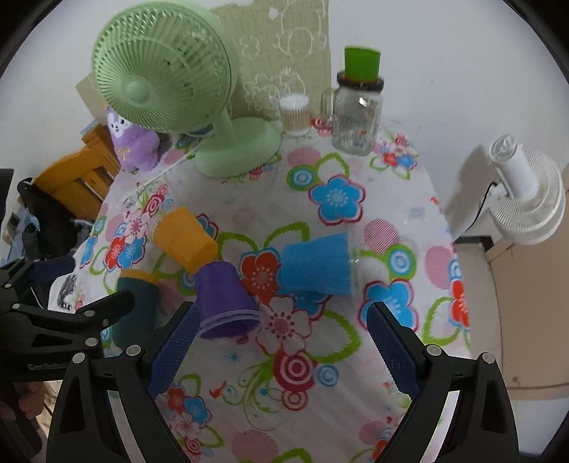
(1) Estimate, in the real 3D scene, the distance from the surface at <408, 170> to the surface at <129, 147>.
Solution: Approx. 22.1 inches
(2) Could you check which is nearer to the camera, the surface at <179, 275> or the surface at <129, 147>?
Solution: The surface at <179, 275>
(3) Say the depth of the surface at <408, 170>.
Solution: Approx. 12.7 inches
